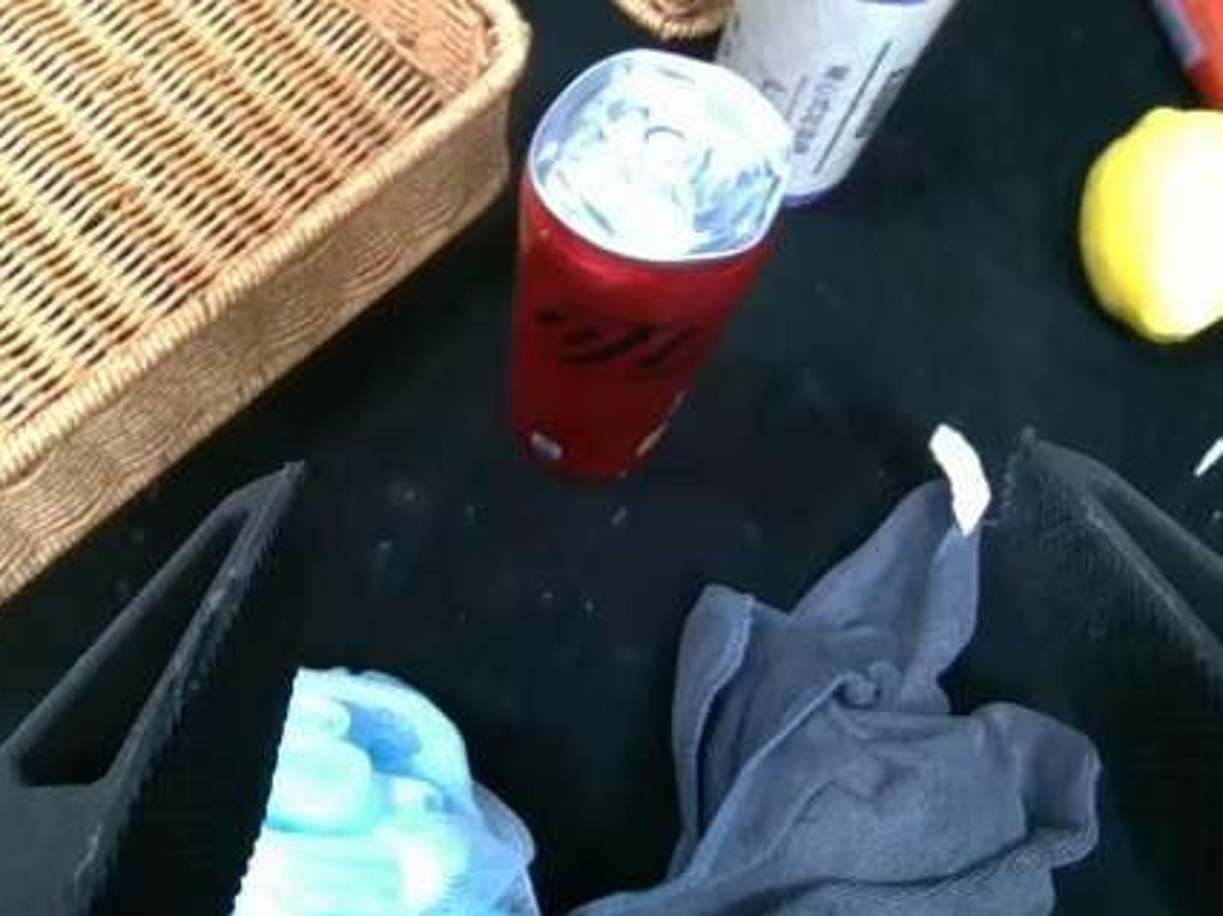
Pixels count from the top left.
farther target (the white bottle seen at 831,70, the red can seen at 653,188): The white bottle
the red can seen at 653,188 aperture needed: 0.05 m
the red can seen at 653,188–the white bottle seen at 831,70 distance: 0.14 m
